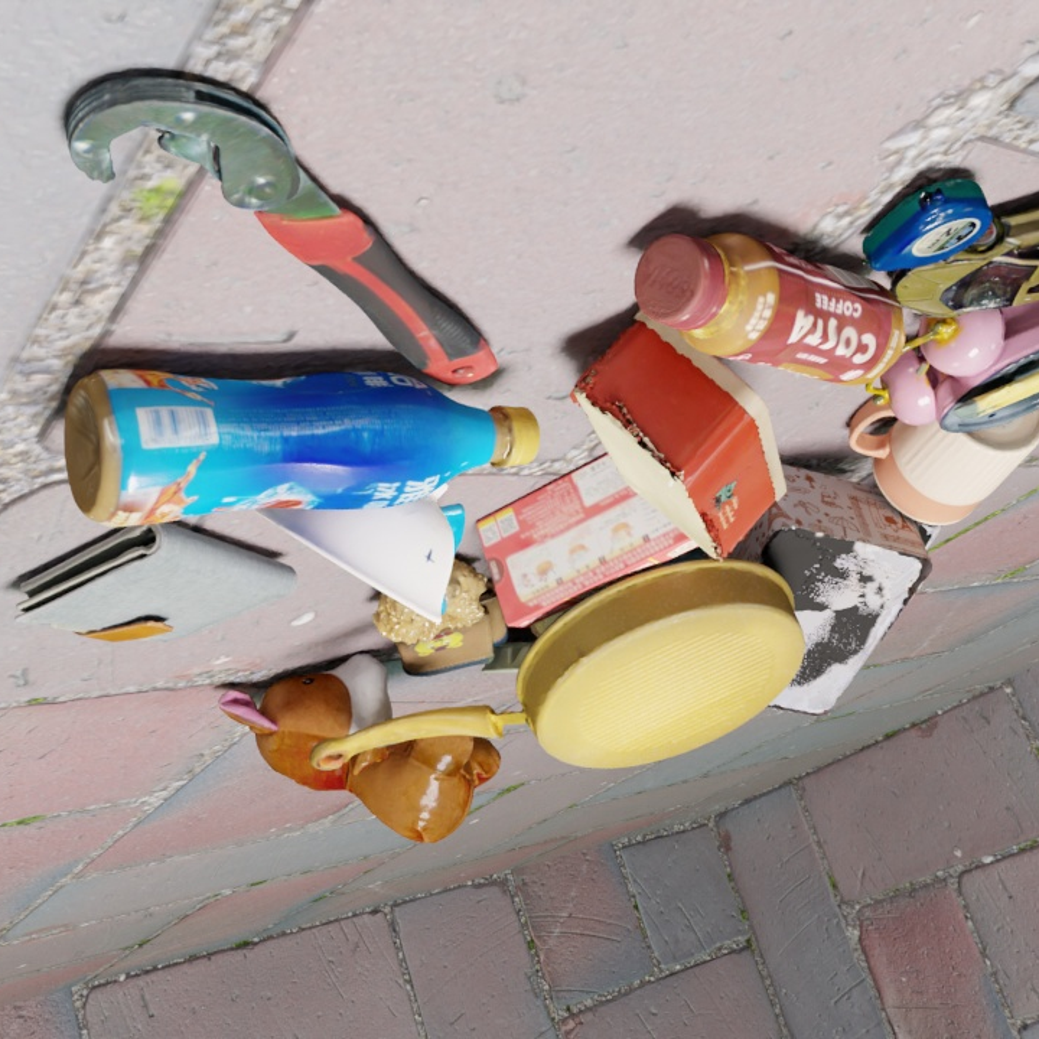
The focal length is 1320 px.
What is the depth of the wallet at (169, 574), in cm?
75.4
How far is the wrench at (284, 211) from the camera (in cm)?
52.4
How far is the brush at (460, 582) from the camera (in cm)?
84.9
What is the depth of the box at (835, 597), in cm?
101.4
